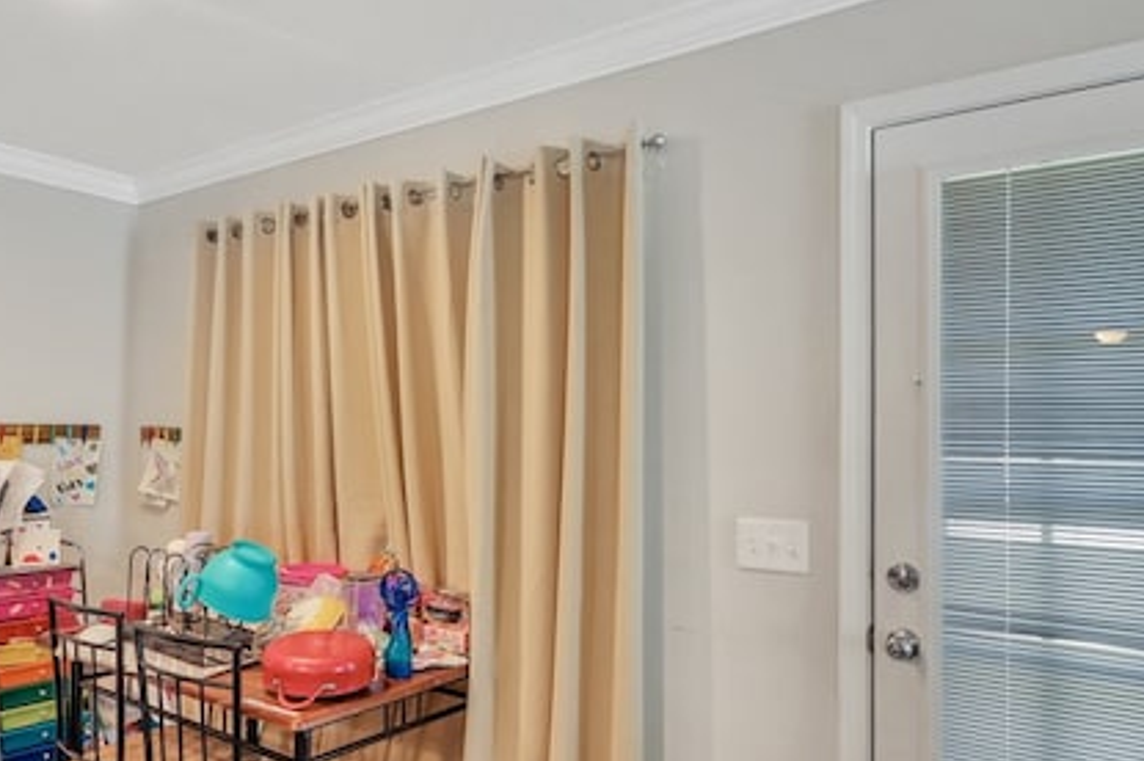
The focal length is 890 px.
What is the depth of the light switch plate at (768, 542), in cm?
206.6
